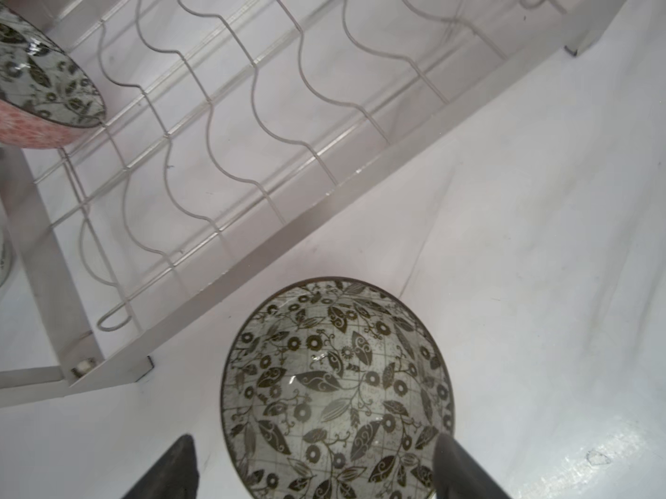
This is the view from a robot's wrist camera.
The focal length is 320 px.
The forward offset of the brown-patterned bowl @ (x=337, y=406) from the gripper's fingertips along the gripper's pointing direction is 7.3 cm.
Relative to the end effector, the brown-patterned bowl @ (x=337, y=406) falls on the right.
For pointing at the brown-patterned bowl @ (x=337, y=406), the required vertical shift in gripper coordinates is down.
